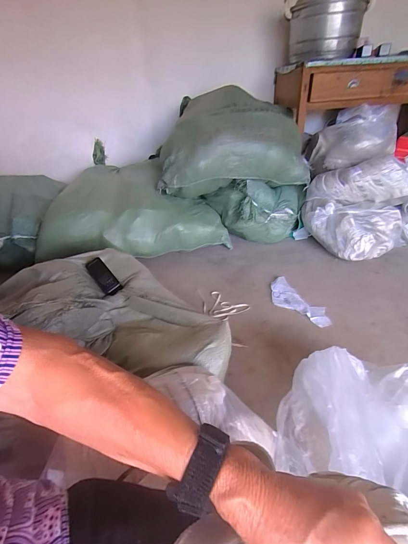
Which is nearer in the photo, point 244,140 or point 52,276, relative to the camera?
point 52,276

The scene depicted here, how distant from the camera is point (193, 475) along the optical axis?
7.47 inches

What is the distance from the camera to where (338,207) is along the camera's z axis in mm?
1377

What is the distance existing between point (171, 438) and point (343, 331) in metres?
0.92

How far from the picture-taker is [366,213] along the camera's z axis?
1.32m

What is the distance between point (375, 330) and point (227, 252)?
0.76 m

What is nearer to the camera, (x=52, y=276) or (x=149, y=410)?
(x=149, y=410)

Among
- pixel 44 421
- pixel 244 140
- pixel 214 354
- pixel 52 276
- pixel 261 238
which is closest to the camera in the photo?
pixel 44 421

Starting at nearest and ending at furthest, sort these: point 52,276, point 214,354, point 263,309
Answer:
point 214,354
point 52,276
point 263,309

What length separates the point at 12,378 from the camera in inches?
7.92

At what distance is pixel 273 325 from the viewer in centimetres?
101.4

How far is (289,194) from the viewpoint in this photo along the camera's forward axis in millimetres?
1524

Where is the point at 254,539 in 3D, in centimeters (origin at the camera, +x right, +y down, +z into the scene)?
(3.2, 16.6, 17.5)

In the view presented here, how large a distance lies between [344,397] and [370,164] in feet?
3.97

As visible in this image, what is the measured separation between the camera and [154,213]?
136.3 centimetres

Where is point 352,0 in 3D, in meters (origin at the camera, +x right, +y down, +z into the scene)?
(0.662, -1.205, 1.253)

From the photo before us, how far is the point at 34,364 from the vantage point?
0.676ft

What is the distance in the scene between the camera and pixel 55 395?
0.666 ft

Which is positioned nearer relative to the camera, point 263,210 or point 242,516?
point 242,516

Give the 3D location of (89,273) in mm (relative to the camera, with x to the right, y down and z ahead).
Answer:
(-366, 5, 904)

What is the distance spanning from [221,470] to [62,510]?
159 mm

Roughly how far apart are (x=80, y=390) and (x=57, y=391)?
0.01 meters

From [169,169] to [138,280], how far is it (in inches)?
29.35
